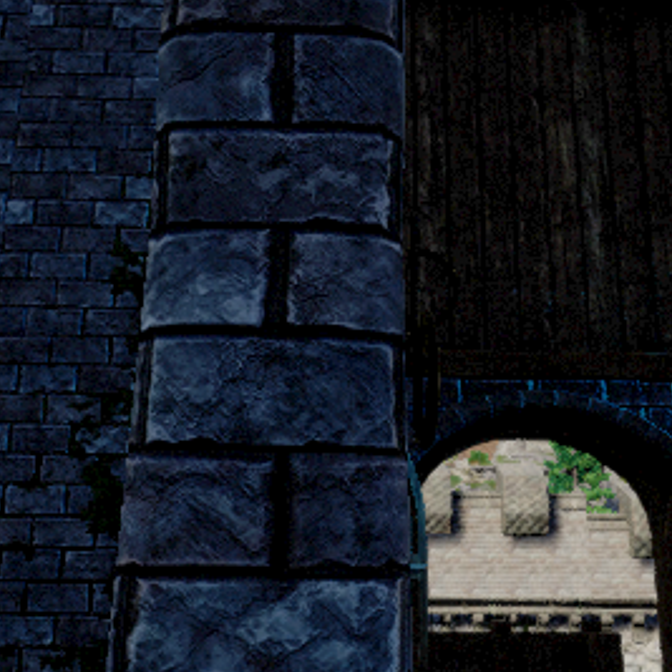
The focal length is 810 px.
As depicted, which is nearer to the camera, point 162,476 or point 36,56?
point 162,476

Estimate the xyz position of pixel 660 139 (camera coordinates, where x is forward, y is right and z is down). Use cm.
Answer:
(568, 229, -138)

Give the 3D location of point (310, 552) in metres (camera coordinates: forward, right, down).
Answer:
(1.28, -0.04, 0.35)

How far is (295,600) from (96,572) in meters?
3.91

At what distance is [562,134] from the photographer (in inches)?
223

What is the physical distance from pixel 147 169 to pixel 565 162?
2880 millimetres

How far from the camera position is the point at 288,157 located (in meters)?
1.47

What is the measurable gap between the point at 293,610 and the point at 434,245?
437 cm

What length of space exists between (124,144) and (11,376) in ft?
5.65

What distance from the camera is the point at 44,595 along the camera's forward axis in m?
4.76

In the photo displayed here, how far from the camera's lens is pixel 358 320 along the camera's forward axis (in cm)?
140

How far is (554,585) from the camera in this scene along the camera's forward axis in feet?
81.3

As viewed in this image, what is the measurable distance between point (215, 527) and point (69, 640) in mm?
3956

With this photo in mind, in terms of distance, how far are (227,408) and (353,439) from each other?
22cm

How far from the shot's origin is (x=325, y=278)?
4.63 ft

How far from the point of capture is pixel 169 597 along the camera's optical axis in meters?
1.26

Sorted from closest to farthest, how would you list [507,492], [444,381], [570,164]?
[444,381] → [570,164] → [507,492]

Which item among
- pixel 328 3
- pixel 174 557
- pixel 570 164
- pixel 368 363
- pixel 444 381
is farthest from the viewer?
pixel 570 164

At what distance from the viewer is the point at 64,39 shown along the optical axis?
5.71 meters

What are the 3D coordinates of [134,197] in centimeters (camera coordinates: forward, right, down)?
(541, -135, -92)

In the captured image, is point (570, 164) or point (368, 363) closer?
point (368, 363)

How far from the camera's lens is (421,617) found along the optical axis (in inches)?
187

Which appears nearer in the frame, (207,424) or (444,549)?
(207,424)
